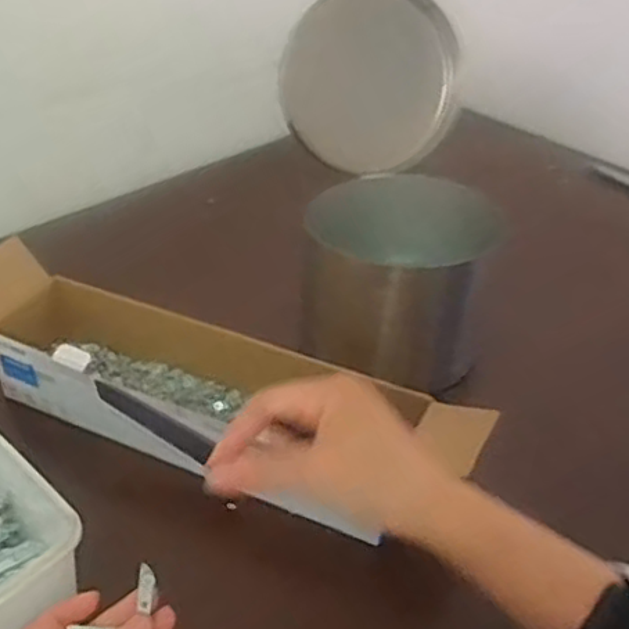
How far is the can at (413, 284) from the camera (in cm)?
68.7
